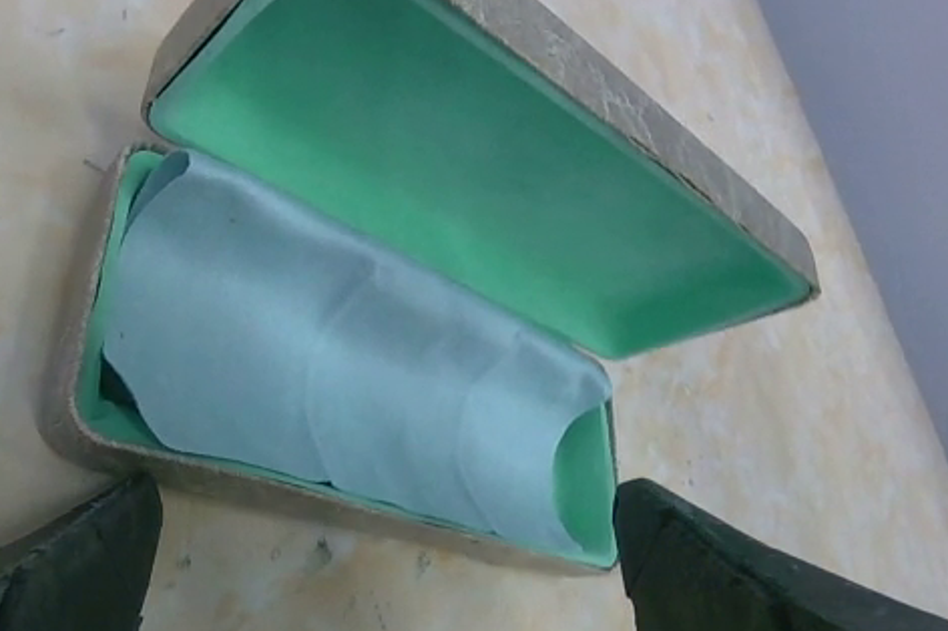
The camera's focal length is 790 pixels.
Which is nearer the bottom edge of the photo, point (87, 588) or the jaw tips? point (87, 588)
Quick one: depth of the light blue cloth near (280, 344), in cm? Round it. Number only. 17
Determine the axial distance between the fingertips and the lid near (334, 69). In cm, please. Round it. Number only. 5
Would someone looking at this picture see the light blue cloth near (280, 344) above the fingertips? yes
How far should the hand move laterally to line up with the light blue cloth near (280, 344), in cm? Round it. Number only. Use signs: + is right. -2
